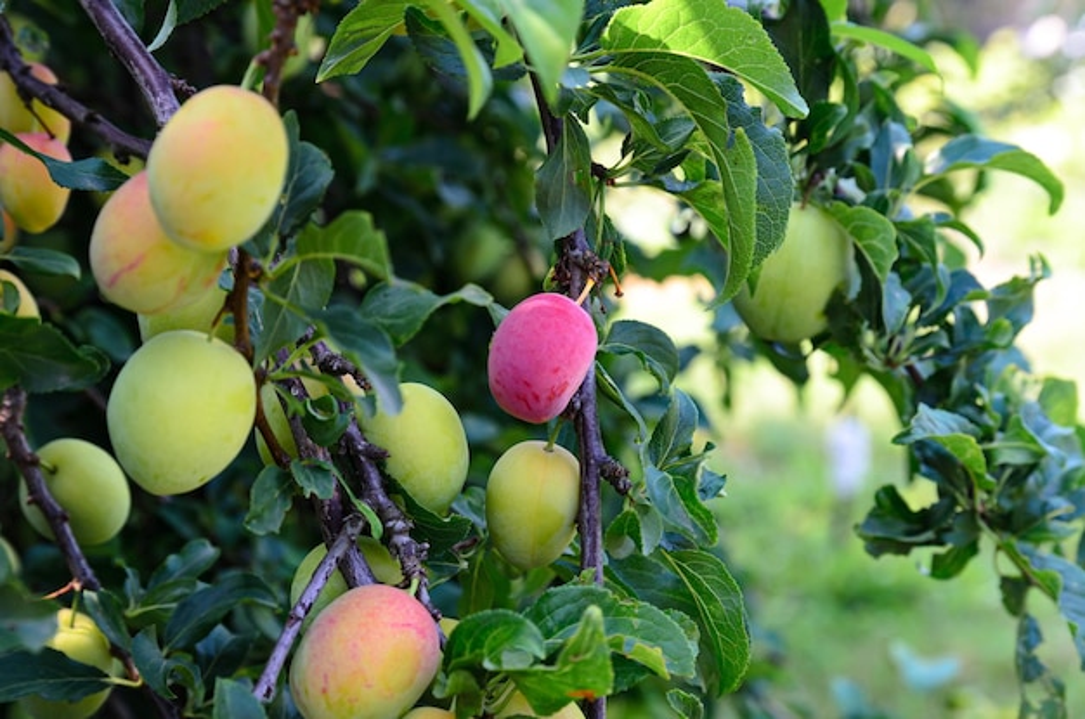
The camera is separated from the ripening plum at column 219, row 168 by 481 mm.
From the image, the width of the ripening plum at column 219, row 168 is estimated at 37 mm.
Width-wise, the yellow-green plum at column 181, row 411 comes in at 42 mm.
